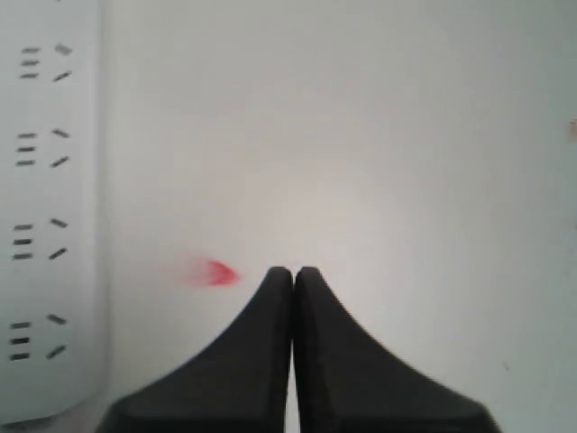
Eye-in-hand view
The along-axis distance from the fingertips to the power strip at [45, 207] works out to 3.6 inches.
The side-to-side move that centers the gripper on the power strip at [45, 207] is 4.4 inches to the left.
